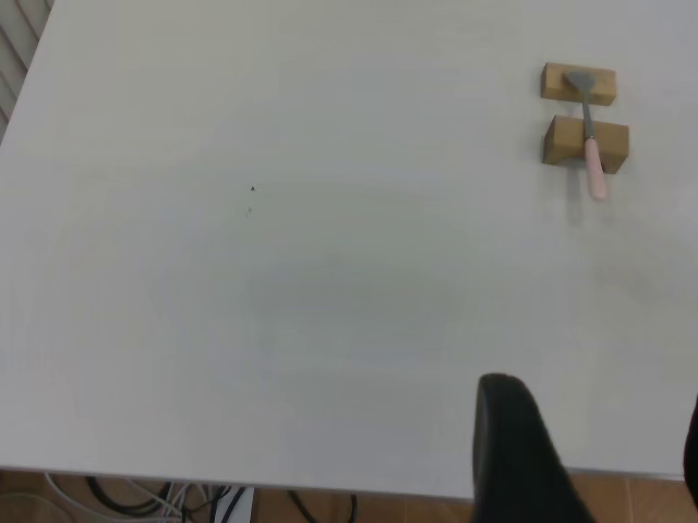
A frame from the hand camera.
Operator: Checking: how far is pixel (82, 226) from my camera right now in millimeters?
Robot: 549
Operator: Say the depth of the point at (590, 143). Answer in millimeters.
Robot: 550
Operator: How far from the camera would you say pixel (108, 463) is in millimeters?
Robot: 463
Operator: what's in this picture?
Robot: A white table with a pink-handled metal utensil resting on two wooden blocks, with a dark gripper in the foreground and cables on the floor below.
Operator: how far away is pixel (276, 399) from the camera in this shot
Answer in millimeters.
Robot: 485
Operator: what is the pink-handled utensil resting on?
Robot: It's resting on two wooden blocks.
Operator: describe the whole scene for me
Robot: A mostly empty white tabletop is seen from above, with two wooden blocks near the upper right and a pink-handled utensil with a grey metal head lying across them. Dark gripper fingers poke in at the lower right. Below the table's near edge there's a brown floor with a tangle of black and light-coloured cables.
